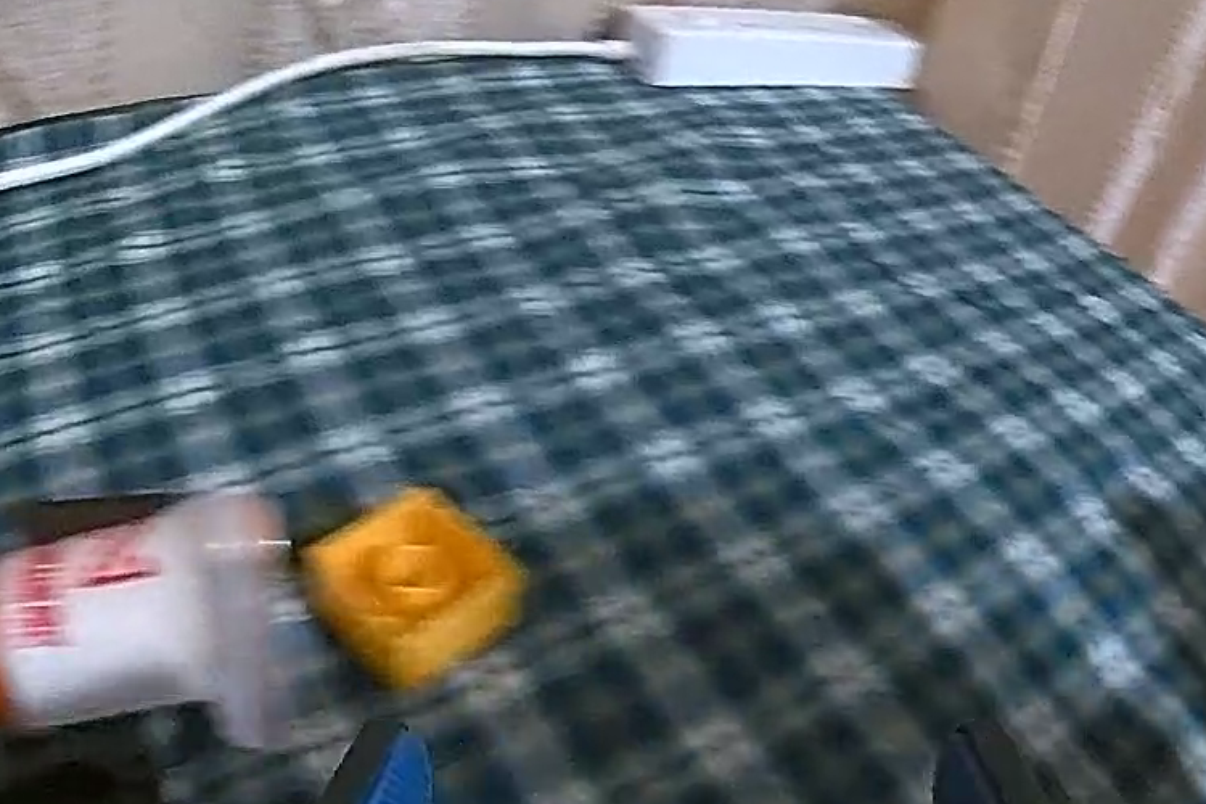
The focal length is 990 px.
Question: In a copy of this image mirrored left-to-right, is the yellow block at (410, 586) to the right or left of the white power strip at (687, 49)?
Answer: Right.

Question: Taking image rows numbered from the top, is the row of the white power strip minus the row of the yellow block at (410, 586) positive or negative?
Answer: Negative.

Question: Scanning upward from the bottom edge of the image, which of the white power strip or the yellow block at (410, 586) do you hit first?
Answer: The yellow block.

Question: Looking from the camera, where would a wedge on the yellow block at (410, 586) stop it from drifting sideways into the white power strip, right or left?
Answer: Right.

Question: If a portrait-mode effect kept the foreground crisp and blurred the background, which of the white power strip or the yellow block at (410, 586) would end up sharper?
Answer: The yellow block.

